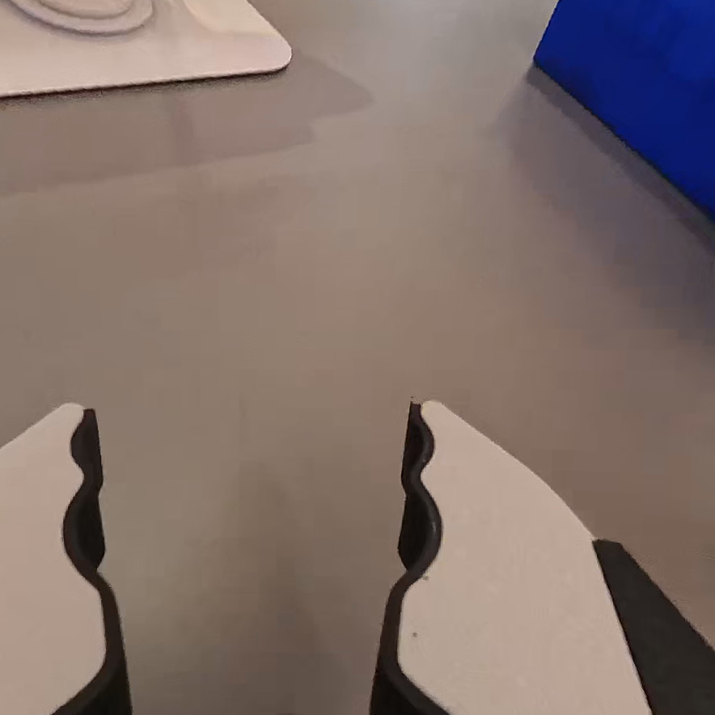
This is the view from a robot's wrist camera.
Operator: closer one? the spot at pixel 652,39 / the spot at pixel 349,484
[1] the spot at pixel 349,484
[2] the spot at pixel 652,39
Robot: [1] the spot at pixel 349,484
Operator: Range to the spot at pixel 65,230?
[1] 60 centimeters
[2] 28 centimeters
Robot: [2] 28 centimeters
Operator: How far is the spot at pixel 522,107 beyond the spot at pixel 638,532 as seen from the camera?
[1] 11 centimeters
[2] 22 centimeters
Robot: [2] 22 centimeters
